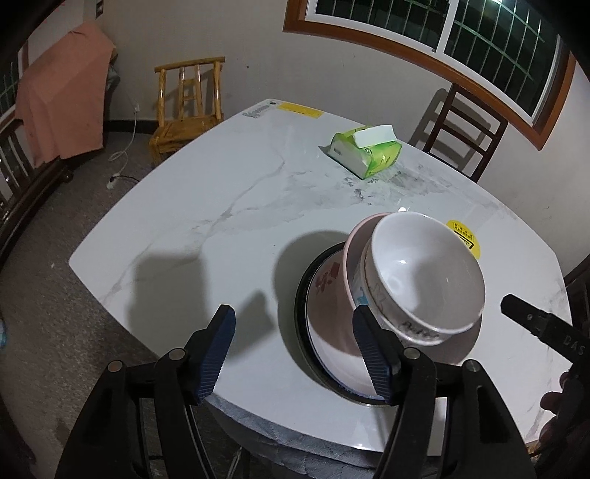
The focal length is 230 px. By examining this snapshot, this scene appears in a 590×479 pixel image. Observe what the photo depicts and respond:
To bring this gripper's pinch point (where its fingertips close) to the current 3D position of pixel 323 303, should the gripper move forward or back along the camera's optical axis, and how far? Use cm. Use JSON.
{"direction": "forward", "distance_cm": 9.0}

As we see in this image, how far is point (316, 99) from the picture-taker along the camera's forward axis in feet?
3.285

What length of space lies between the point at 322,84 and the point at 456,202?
0.918 metres

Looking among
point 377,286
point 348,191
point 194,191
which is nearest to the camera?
point 377,286

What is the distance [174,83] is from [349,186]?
1543mm

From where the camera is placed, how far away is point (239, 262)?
270 mm

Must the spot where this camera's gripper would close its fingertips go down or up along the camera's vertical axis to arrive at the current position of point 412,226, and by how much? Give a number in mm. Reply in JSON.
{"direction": "up", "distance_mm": 57}

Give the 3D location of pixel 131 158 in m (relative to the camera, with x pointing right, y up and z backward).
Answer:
(-1.207, 0.682, -1.269)

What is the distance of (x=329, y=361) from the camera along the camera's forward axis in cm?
18.4

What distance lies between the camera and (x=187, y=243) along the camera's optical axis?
27.5 centimetres

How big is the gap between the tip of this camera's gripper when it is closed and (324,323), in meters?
0.094

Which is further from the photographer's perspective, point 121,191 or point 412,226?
point 121,191

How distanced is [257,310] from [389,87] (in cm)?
115.5

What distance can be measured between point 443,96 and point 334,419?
1.274 m

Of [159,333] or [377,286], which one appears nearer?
[377,286]

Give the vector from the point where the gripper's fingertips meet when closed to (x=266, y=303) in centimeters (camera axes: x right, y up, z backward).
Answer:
(-3.0, -2.4, -11.5)

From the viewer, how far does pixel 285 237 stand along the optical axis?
0.300 metres

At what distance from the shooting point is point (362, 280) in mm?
161

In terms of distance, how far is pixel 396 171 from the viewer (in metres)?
0.445

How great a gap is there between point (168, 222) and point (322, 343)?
260 mm

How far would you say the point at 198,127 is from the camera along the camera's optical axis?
98.6 centimetres

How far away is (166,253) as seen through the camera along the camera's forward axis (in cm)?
26.3

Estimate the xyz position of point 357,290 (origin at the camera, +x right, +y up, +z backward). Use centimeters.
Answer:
(4.8, -3.0, -16.6)

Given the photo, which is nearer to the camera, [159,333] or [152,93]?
[159,333]

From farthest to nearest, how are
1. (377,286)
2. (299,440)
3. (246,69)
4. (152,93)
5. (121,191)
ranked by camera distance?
(152,93) → (121,191) → (246,69) → (299,440) → (377,286)

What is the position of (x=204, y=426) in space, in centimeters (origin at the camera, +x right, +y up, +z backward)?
(-30.3, -59.6, -55.5)

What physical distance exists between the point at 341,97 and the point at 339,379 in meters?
1.204
